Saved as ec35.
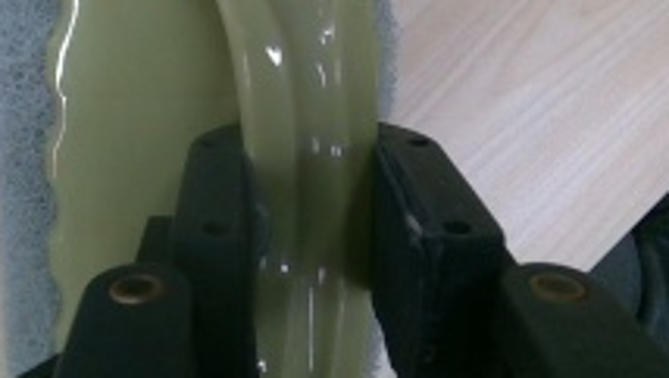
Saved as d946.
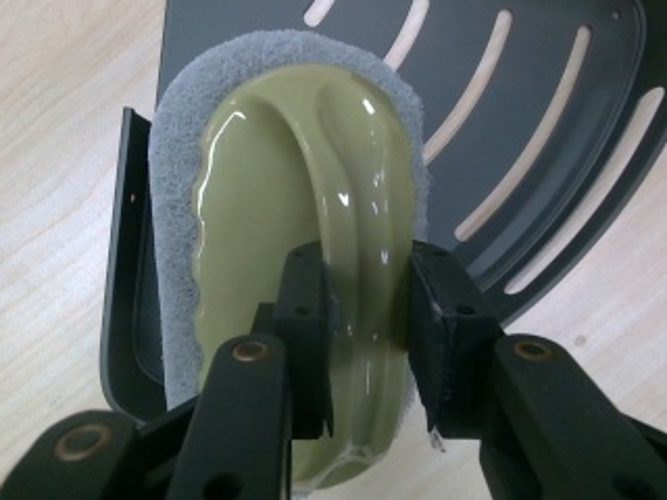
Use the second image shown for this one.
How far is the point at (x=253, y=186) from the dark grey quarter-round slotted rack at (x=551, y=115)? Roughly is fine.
The estimated distance from the dark grey quarter-round slotted rack at (x=551, y=115) to the point at (x=253, y=186) is 0.18 meters.
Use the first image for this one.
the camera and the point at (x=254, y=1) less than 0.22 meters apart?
Yes.
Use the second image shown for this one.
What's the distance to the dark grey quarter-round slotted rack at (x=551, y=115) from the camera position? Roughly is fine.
From where the picture was taken, the dark grey quarter-round slotted rack at (x=551, y=115) is about 0.22 meters away.
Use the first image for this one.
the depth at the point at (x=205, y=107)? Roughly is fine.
The point at (x=205, y=107) appears at a camera distance of 0.11 meters.
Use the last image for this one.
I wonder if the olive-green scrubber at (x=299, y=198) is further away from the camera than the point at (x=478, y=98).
No.
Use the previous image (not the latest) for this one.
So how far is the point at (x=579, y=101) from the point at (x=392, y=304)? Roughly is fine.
The direct distance between the point at (x=579, y=101) and the point at (x=392, y=304) works out to 0.17 meters.
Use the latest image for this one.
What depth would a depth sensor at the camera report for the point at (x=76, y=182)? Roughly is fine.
The point at (x=76, y=182) is at a depth of 0.20 meters.
